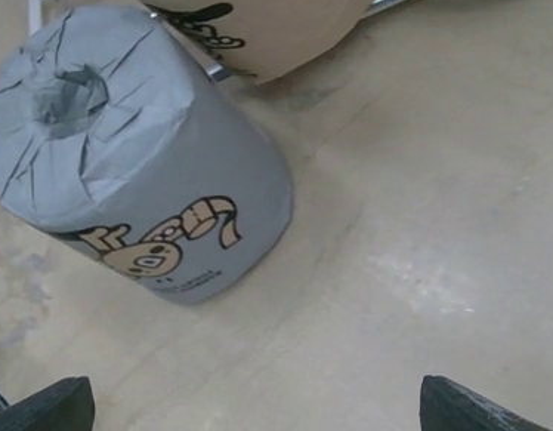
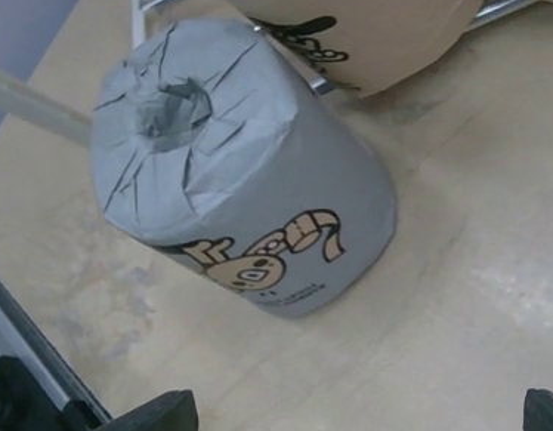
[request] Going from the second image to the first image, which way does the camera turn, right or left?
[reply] right
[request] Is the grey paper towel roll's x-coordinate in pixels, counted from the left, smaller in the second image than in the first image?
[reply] no
